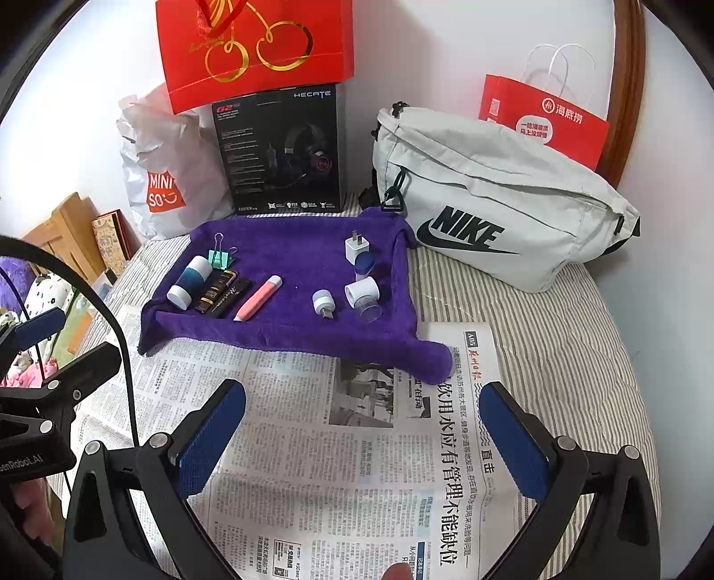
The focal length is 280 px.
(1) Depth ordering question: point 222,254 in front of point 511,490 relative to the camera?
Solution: No.
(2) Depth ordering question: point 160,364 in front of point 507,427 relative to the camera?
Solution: No.
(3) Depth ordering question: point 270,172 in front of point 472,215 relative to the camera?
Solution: No.
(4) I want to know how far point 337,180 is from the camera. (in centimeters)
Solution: 42.5 cm.
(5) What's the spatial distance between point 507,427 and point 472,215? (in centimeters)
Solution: 29.0 cm.
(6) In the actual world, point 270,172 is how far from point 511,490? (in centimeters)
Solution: 54.2 cm.
